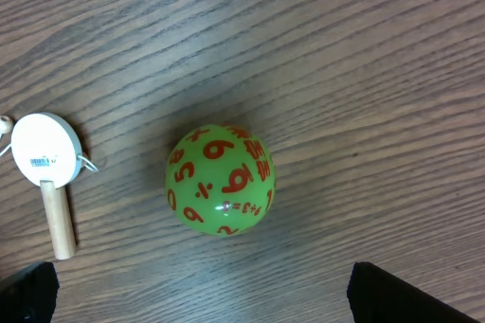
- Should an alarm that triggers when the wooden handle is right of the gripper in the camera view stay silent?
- Yes.
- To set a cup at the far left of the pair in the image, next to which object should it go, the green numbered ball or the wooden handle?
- The wooden handle.
